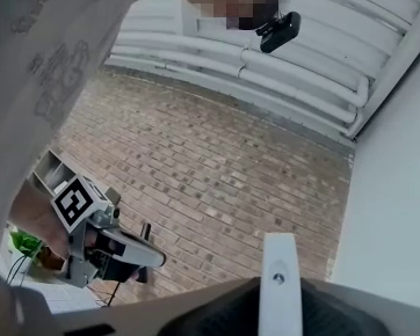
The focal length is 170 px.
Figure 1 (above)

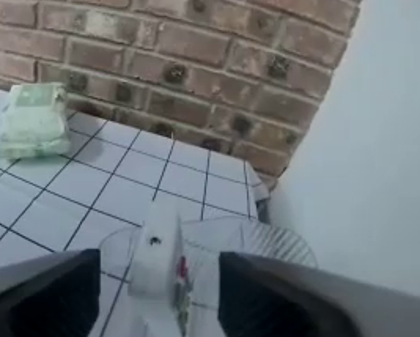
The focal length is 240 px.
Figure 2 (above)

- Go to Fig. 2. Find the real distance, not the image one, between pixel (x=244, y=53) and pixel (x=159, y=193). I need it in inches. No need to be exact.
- 10 inches
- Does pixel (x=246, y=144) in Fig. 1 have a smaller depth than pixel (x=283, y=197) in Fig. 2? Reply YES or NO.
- NO
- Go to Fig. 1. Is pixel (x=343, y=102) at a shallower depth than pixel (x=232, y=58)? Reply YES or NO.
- YES
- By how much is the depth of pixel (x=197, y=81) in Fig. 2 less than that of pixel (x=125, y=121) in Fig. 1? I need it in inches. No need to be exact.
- 48 inches
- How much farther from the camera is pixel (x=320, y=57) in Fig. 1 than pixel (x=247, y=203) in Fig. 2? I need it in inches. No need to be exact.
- 32 inches
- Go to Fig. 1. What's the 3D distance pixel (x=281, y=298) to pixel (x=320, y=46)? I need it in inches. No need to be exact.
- 68 inches
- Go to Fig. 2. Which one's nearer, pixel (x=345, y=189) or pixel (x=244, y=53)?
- Pixel (x=345, y=189)
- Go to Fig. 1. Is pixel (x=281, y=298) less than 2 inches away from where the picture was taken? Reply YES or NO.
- NO
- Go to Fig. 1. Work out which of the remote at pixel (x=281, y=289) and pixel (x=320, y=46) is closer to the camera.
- The remote at pixel (x=281, y=289)
